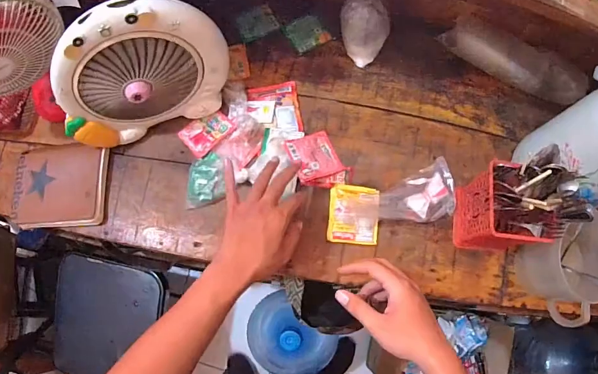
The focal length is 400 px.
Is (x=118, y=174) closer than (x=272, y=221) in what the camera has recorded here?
No

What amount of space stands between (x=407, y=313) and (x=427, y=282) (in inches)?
7.37

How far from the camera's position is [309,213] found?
1.983 feet

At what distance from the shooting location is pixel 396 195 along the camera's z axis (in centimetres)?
59.7

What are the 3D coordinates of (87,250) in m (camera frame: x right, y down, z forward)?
(-0.674, 0.180, 1.111)

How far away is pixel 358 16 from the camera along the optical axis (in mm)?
586

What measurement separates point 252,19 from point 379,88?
275 mm

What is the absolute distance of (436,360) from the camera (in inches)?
14.70

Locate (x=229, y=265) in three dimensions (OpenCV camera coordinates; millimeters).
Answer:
(-82, 89, 450)

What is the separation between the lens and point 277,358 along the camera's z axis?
3.714ft

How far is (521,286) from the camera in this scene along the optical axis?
1.838 feet

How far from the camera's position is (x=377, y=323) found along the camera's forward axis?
0.41 metres

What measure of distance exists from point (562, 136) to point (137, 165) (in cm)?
65.8

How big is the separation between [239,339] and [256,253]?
1.10 metres

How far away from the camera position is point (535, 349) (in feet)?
3.50

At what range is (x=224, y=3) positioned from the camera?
2.276 feet

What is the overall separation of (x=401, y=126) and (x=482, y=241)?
0.766 ft

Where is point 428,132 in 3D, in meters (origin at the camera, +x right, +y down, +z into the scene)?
(0.212, -0.093, 0.630)

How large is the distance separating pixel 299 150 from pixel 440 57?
1.050ft
